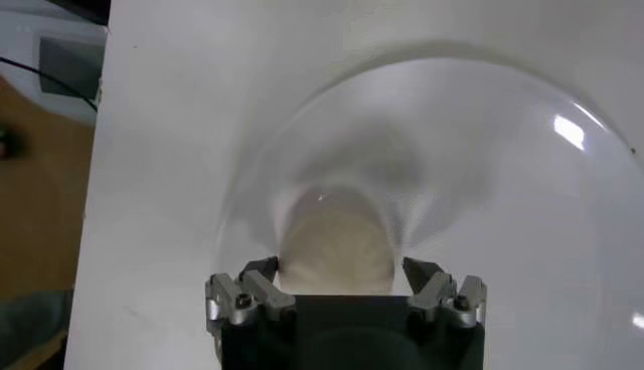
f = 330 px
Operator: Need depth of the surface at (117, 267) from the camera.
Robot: 24.6 cm
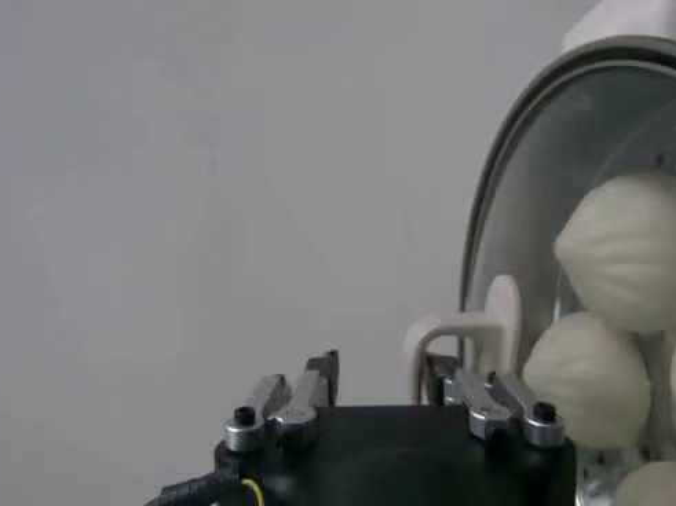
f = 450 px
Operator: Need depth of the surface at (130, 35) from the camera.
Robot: 50.9 cm
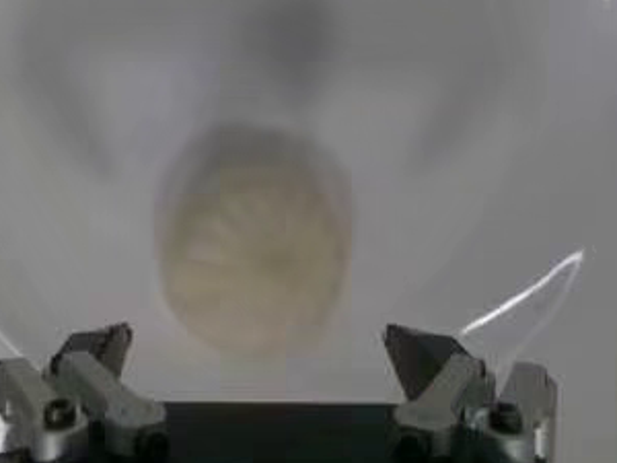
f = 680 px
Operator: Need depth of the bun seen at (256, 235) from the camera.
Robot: 30.1 cm
